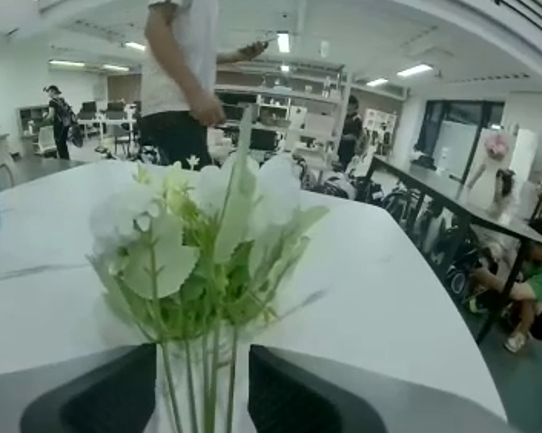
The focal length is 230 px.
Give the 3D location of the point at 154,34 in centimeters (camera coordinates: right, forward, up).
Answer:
(-31.5, 54.7, 56.7)

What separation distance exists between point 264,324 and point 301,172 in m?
2.350

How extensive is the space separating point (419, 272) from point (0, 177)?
7.773 feet

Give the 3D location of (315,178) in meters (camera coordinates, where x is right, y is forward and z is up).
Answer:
(0.467, 2.471, 0.390)

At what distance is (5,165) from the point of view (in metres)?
0.952

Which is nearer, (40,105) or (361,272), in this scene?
(361,272)

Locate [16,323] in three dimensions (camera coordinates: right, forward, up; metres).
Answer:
(-0.164, 0.084, -0.071)

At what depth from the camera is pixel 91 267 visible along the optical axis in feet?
0.509

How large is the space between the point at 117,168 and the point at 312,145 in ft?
11.016

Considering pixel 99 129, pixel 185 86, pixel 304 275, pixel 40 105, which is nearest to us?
pixel 304 275

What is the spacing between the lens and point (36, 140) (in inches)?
120.25

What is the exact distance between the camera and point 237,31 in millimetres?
3586

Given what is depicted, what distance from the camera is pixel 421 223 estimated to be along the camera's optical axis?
1.979 metres

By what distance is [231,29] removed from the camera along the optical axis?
11.526 feet

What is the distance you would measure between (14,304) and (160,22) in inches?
32.44

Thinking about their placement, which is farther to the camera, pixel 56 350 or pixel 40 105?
pixel 40 105

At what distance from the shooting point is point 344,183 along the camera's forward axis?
2.115 metres

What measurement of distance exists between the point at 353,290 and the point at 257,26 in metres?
4.542

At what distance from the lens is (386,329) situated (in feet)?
0.556

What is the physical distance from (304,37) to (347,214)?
446.8 cm

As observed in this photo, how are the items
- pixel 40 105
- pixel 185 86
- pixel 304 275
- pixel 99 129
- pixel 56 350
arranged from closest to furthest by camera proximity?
pixel 56 350 → pixel 304 275 → pixel 185 86 → pixel 40 105 → pixel 99 129

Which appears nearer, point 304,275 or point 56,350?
point 56,350

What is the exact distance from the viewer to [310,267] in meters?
0.228
